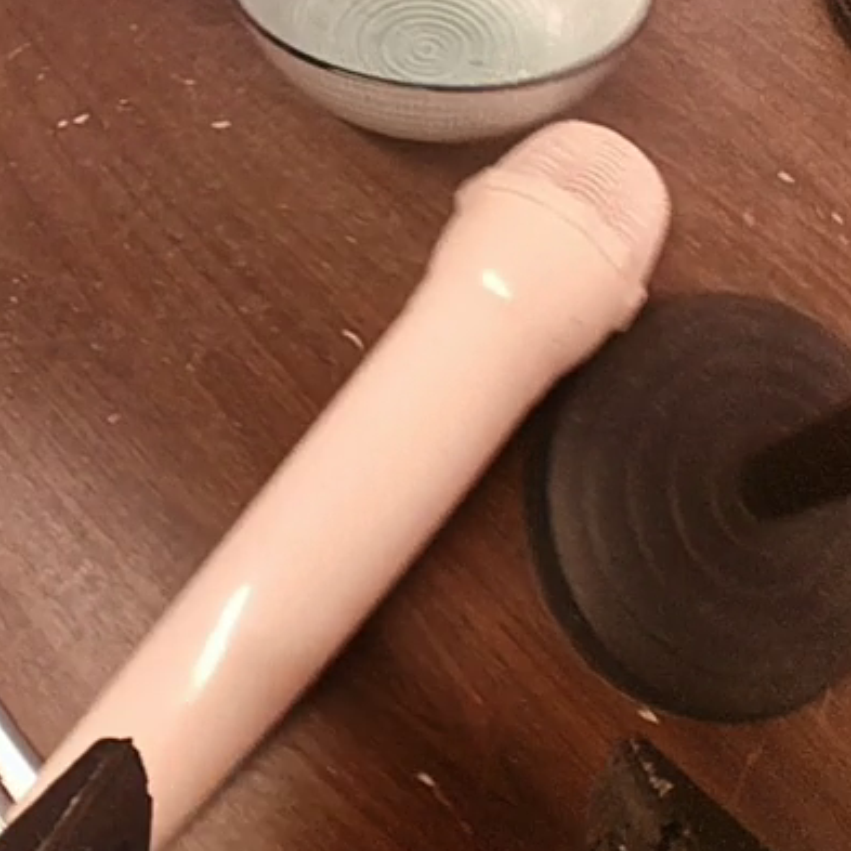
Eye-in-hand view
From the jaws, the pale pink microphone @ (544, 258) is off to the right as seen in the photo.
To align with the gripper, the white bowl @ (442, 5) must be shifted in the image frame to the left.
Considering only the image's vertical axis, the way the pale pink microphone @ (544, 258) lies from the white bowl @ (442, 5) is down.
